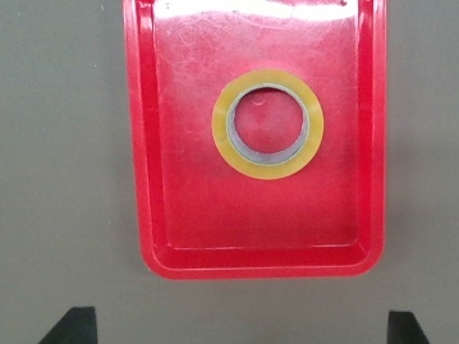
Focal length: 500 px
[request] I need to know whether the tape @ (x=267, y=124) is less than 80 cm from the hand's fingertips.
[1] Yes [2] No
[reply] 1
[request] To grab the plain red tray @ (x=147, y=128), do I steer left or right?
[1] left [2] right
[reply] 1
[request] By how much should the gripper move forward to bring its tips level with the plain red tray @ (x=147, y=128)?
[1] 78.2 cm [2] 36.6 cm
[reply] 2
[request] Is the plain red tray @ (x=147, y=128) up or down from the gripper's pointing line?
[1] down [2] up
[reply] 2
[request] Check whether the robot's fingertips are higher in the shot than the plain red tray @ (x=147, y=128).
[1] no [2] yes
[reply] 1
